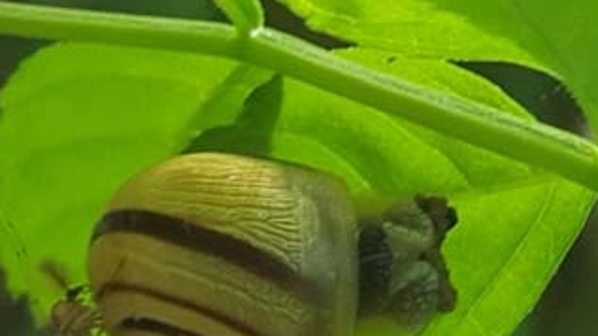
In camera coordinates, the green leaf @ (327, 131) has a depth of 181 millimeters.
